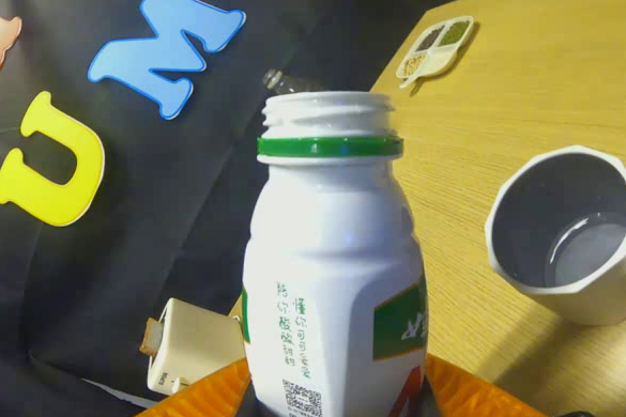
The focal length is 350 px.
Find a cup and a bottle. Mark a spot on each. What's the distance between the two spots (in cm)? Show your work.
Cup: pixel (606, 282), depth ≈ 10.4 cm
Bottle: pixel (335, 288), depth ≈ 7.8 cm
Gap in the image plane ≈ 10.2 cm
Depth gap = 10.4 − 7.8 = 2.6 cm
Distance = √(gap in the image plane² + depth gap²) = √(10.2² + 2.6²) = 10.5 cm
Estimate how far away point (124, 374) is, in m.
0.720
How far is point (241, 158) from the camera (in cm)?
75.0
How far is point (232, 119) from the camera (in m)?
0.732
